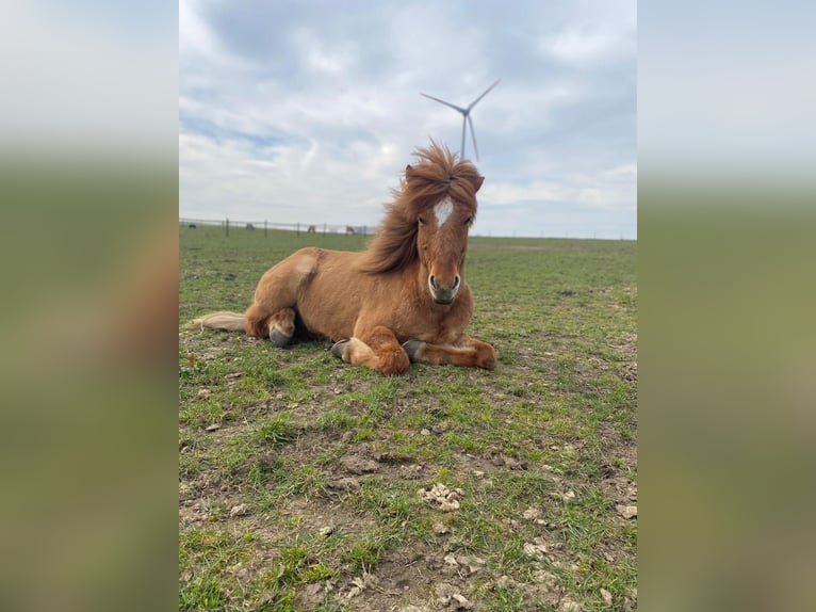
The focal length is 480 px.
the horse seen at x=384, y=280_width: 2.1 ft
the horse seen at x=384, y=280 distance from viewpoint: 8.3 ft
